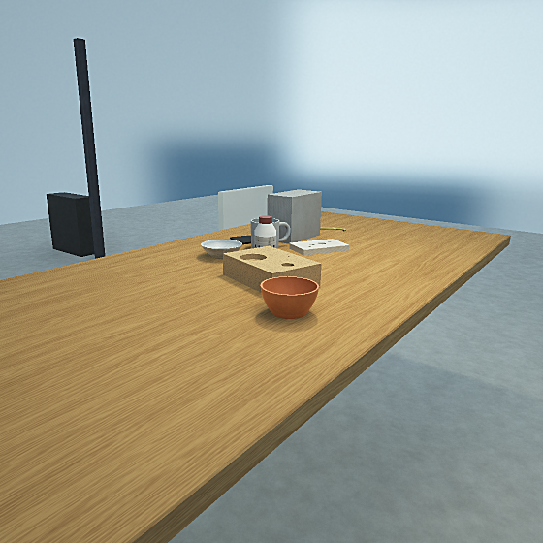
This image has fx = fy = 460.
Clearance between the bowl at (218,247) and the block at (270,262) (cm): 7.3
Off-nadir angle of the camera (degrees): 73
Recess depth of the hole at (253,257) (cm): 1.1
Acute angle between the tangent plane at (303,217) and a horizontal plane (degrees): 90
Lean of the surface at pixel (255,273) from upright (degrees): 0
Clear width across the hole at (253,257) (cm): 5.2
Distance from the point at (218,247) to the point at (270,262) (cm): 26.3
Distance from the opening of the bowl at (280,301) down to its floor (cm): 4.3
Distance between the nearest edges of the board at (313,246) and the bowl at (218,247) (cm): 13.6
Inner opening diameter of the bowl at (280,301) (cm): 8.7
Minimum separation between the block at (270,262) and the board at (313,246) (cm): 12.3
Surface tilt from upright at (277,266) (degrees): 89
